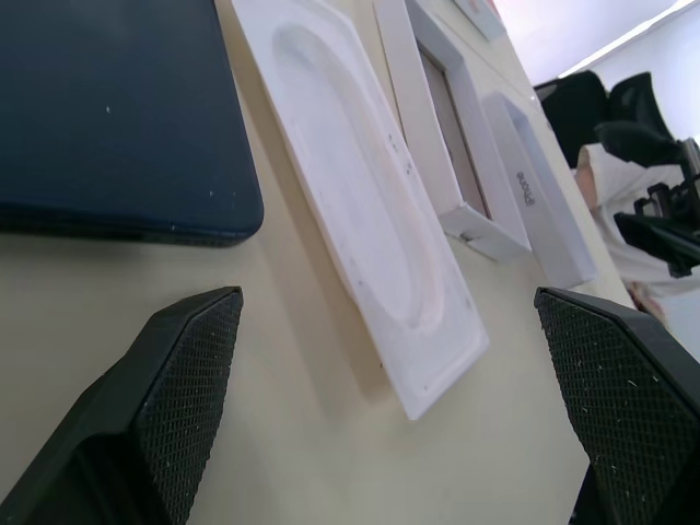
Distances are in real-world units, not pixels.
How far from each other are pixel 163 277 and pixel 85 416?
0.046 meters

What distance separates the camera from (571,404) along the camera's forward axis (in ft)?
0.278

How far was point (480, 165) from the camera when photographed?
12.46 inches

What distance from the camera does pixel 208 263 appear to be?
0.355 ft

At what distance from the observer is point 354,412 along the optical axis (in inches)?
5.12

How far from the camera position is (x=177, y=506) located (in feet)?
0.215

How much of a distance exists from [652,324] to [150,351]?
8.3cm

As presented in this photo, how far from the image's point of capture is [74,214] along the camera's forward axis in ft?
0.260

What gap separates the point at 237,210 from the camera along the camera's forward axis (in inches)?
4.25

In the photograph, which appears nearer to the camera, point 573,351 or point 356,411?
point 573,351

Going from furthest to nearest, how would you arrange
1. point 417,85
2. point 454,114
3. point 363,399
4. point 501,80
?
point 501,80 > point 454,114 > point 417,85 > point 363,399

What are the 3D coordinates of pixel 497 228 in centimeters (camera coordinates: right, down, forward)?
(8.2, -2.1, 24.1)

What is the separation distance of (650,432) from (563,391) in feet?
0.083

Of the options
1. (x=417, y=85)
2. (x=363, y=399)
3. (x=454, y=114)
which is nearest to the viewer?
(x=363, y=399)

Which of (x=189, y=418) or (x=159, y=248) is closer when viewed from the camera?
(x=189, y=418)

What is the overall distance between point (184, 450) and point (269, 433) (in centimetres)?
3.9

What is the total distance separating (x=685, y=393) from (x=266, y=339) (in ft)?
0.291

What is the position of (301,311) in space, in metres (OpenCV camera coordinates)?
(-0.015, 0.014, 0.128)

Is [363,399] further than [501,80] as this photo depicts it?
No

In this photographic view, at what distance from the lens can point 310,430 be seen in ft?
0.378

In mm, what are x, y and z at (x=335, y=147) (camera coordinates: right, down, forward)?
(-6, -47, 172)

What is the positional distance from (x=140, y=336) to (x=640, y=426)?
0.080m

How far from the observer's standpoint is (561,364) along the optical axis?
0.090 metres
